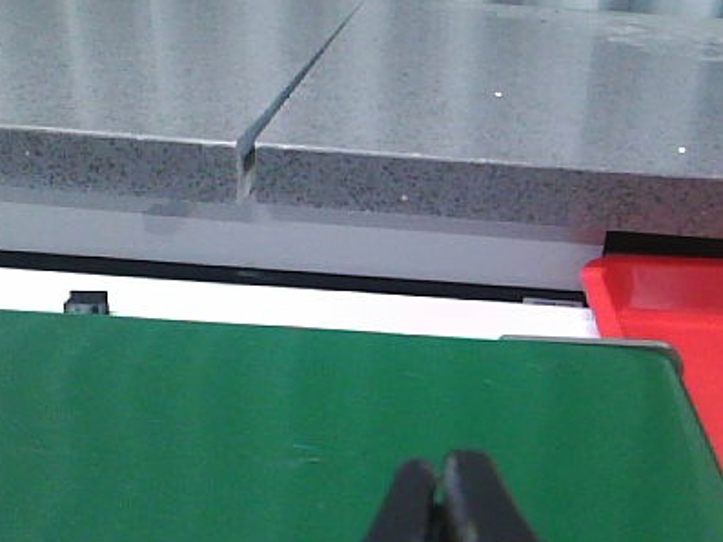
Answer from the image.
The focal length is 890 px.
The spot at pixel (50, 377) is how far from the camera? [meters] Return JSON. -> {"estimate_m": 0.348}
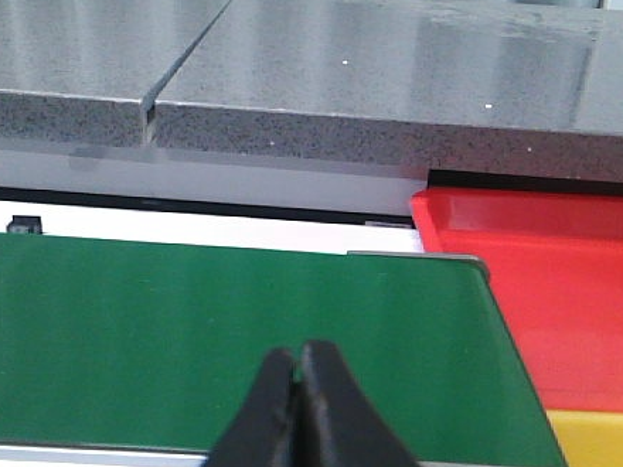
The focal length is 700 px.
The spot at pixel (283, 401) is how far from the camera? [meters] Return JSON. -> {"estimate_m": 0.094}
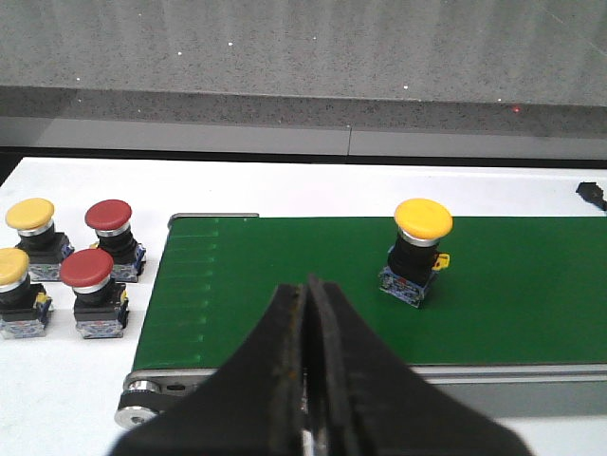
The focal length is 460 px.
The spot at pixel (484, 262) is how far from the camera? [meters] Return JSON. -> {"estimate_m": 0.382}
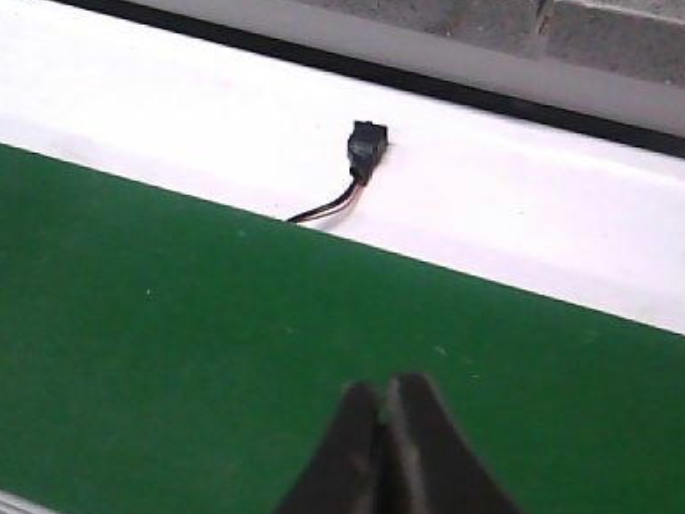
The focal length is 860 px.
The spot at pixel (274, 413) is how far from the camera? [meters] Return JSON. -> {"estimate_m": 0.328}
